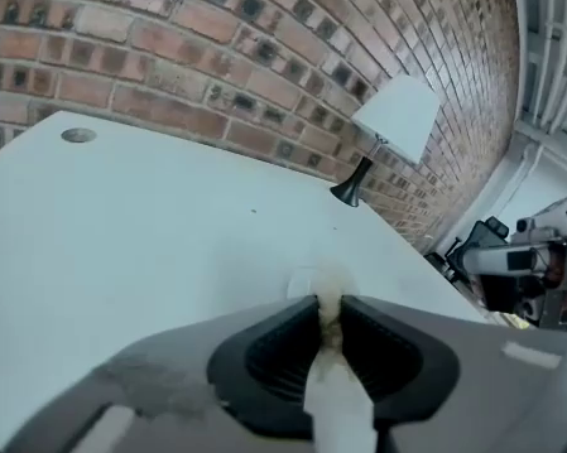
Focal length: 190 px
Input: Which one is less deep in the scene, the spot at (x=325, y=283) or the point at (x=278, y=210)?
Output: The spot at (x=325, y=283)
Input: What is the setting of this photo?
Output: A white tabletop beside a brick wall
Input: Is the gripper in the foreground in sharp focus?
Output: No, the gripper in the foreground is blurry.
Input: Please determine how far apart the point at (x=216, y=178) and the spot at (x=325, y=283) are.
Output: Approx. 258 millimetres
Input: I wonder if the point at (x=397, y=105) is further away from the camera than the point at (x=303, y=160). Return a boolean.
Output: False
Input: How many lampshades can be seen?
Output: There is one lampshade.
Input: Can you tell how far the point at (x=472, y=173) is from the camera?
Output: Approx. 1278 millimetres
